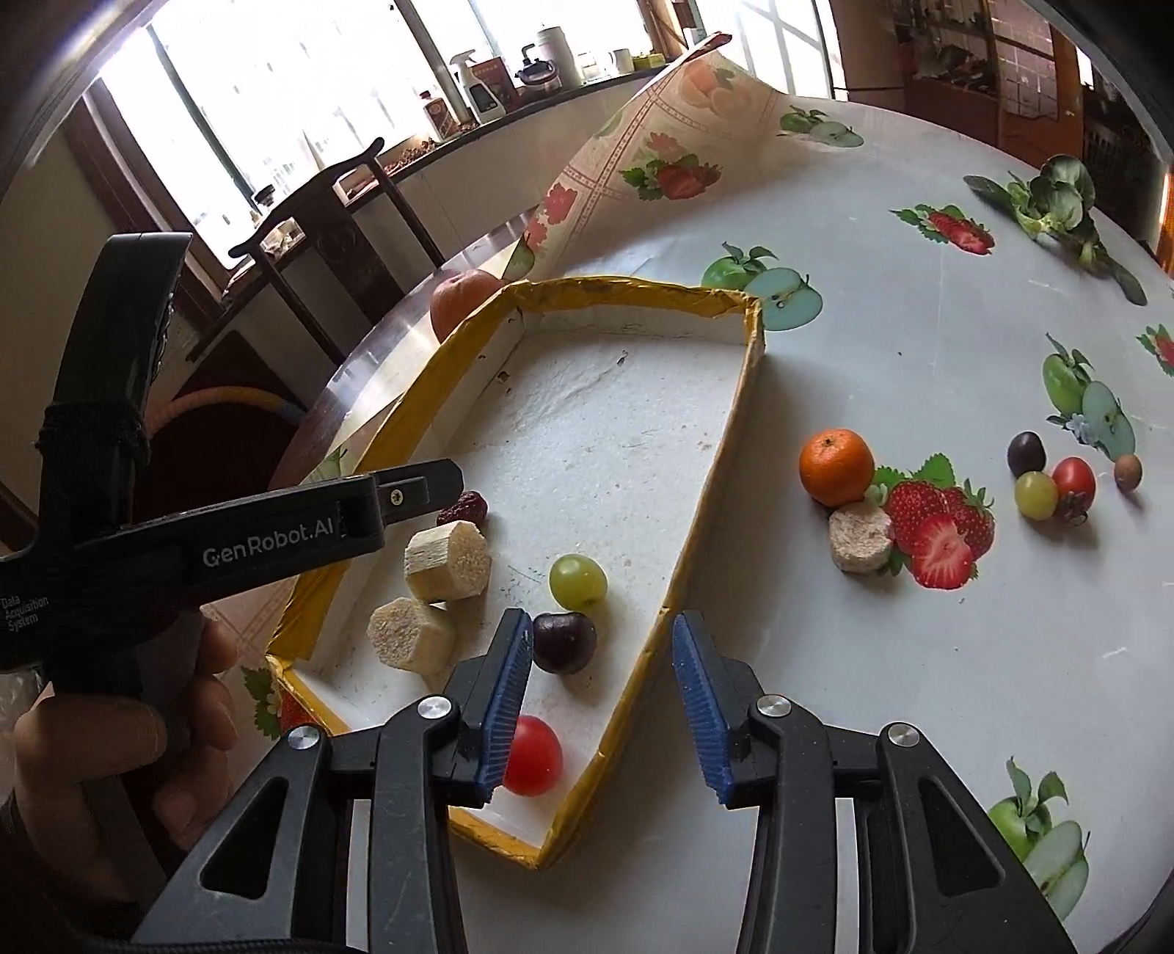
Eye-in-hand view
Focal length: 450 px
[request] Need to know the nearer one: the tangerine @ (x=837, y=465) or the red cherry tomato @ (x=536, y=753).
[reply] the red cherry tomato
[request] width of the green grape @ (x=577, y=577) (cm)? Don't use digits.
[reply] two centimetres
